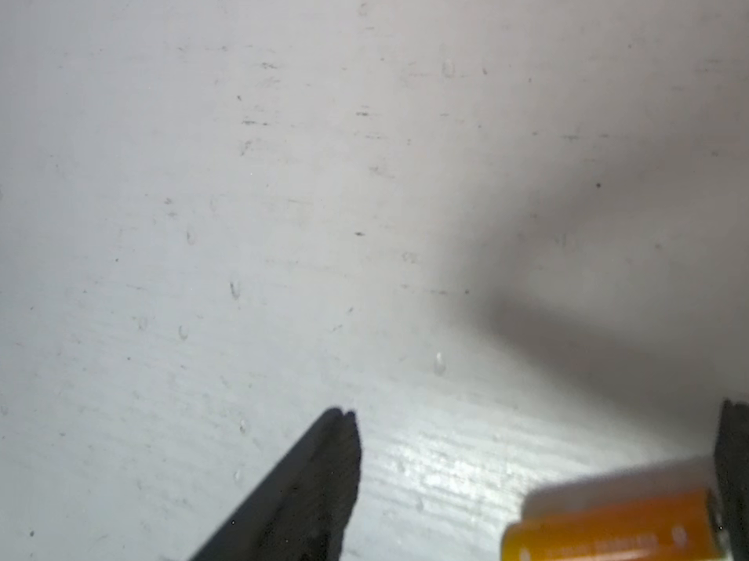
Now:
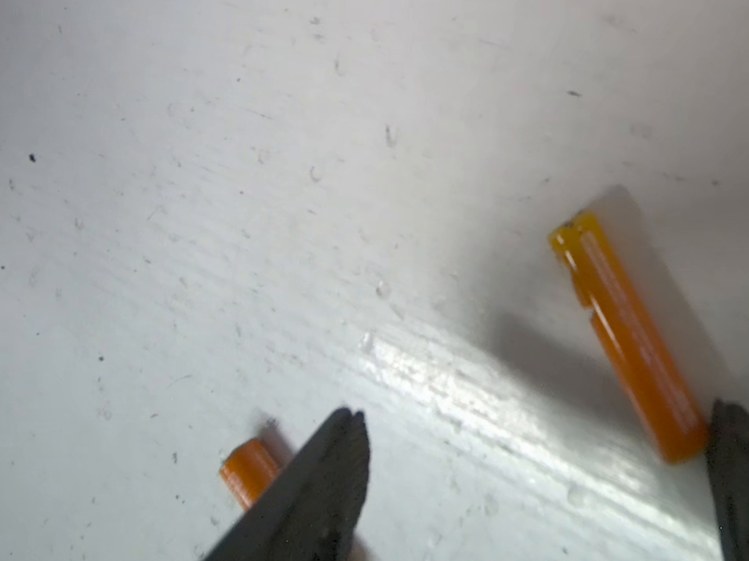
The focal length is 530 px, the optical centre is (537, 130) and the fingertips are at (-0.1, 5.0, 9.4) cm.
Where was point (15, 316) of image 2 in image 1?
out of view
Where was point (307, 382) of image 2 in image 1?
[198, 521]
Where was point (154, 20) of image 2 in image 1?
[49, 218]
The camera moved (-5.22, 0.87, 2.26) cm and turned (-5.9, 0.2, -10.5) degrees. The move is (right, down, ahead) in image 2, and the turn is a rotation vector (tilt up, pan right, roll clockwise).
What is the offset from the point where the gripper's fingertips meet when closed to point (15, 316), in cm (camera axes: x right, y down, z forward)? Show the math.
Match in image 1: out of view, so can't triangulate
Estimated depth: about 17.5 cm
Right of the camera: about -17.3 cm
Down from the camera: about 5.8 cm
Offset = (right, down, depth) - fingertips = (-17.3, 5.8, 17.5) - (-0.1, 5.0, 9.4) = (-17.2, 0.8, 8.1) cm
Between the fingers? no
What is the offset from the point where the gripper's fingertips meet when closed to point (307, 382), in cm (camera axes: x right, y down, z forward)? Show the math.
Match in image 1: (198, 521)
Lens distortion: small
Without the rotation = (198, 521) rotated by (5.9, -0.2, 10.5) degrees = (159, 381)
Parallax in x = 159 - 307 = -148 px
Pixels from centre = 159 - 537 = -378 px
Depth = (focal length * move right - pixels from centre * move ahead) / parallax = (530 * (-5.22) - (-378) * 2.26) / (-148) = (-2766.6 - (-854.28)) / (-148) = -1912.32 / (-148) = 12.9 cm
Right of the camera: about -5.7 cm
Down from the camera: about 5.8 cm
Offset = (right, down, depth) - fingertips = (-5.7, 5.8, 12.9) - (-0.1, 5.0, 9.4) = (-5.6, 0.8, 3.5) cm
Between the fingers? no
